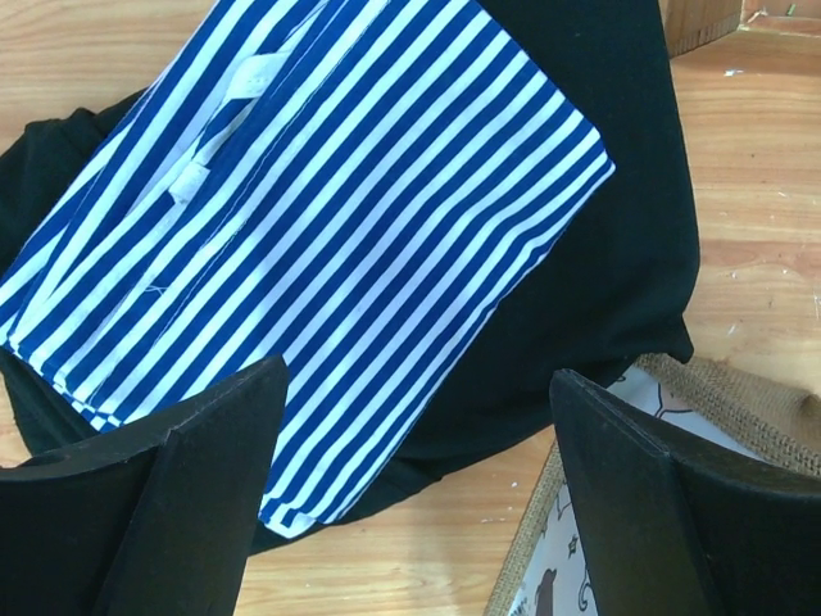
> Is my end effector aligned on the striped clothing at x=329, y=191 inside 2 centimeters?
No.
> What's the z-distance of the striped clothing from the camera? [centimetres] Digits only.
18.0
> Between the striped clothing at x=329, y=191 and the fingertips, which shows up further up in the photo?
The striped clothing at x=329, y=191.
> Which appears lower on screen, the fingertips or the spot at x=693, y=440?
The spot at x=693, y=440.
